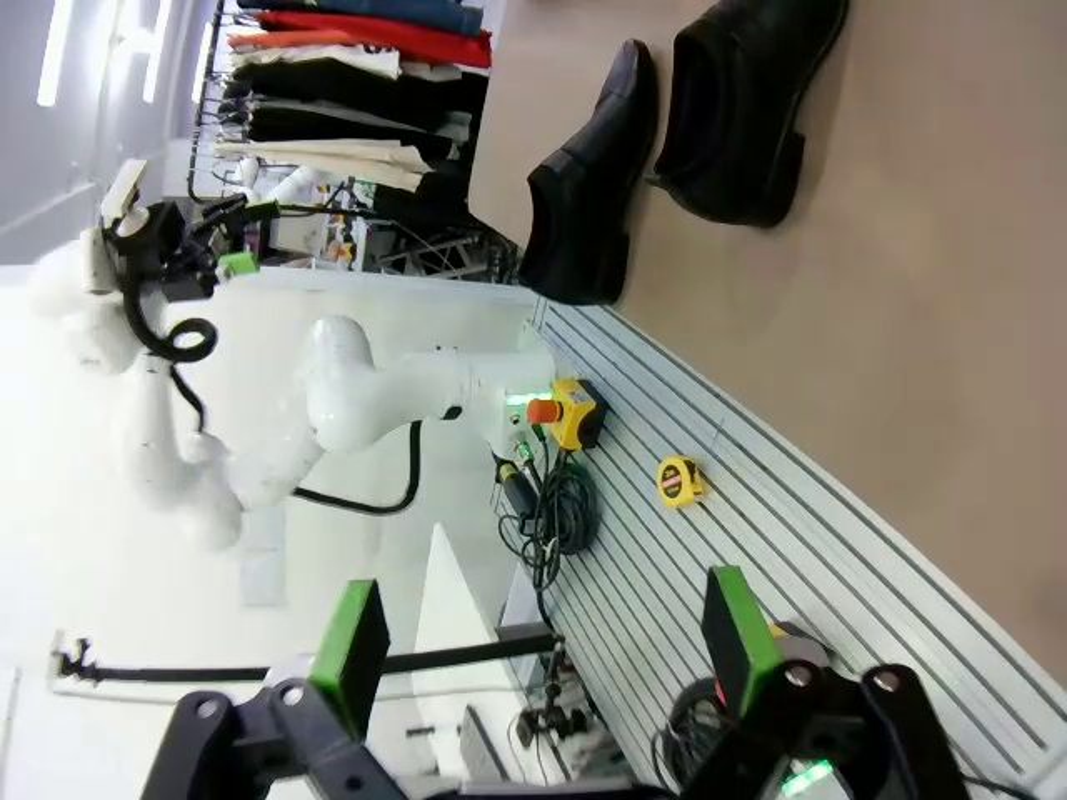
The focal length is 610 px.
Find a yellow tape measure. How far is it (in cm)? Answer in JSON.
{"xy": [679, 484], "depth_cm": 68.5}
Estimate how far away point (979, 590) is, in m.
0.25
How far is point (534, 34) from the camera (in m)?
0.77
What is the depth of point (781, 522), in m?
0.56
